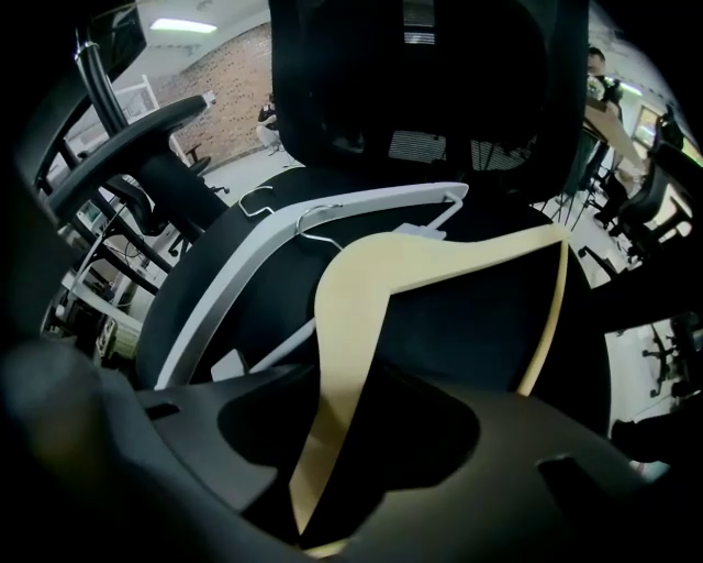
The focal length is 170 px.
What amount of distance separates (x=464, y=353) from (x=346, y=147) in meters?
0.364

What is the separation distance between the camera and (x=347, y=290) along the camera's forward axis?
4.20 inches

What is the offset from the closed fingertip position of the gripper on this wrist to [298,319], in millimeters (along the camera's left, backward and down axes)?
(31, -8, -23)

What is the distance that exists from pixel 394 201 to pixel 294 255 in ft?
0.405

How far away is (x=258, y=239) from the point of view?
0.463 feet

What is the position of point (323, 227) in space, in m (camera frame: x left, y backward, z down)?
(0.028, -0.165, -0.052)

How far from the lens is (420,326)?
10.6 cm

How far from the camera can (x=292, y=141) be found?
25.4 centimetres

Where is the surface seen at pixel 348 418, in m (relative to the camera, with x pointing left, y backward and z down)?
(0.001, -0.080, 0.082)

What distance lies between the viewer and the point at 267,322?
11.4cm

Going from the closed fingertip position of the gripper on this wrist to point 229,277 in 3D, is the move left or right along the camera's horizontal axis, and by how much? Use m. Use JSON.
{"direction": "left", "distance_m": 0.093}

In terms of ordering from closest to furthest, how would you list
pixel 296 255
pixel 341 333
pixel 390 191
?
pixel 341 333, pixel 296 255, pixel 390 191

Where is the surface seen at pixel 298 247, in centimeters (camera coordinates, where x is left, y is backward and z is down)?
(4.9, -15.0, -2.8)

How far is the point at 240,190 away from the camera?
1571 millimetres

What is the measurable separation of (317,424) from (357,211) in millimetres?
185

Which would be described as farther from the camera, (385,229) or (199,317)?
(385,229)

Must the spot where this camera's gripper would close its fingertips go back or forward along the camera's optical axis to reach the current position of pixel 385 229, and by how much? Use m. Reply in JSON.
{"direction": "forward", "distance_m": 0.053}

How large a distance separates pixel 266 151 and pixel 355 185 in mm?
3743

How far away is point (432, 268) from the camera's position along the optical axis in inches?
4.16

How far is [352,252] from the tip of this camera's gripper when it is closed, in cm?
7.2

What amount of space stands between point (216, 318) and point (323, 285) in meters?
0.093

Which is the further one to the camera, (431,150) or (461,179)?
(431,150)

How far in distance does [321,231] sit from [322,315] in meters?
0.092

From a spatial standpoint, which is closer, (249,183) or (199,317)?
(199,317)

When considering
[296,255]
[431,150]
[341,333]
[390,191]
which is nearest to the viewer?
[341,333]

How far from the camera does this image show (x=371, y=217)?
17.1 centimetres

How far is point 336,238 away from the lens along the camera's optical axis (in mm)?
156
